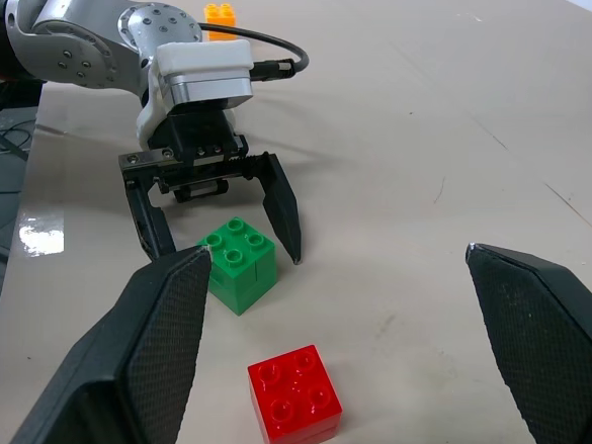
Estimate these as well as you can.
[INFO] est. distance the surface at column 212, row 236 to the surface at column 292, row 404: 9.3cm
[INFO] est. distance the surface at column 579, row 198 to the surface at column 374, row 329: 19.8cm
[INFO] est. distance the surface at column 81, row 10 to the surface at column 236, row 147: 12.2cm
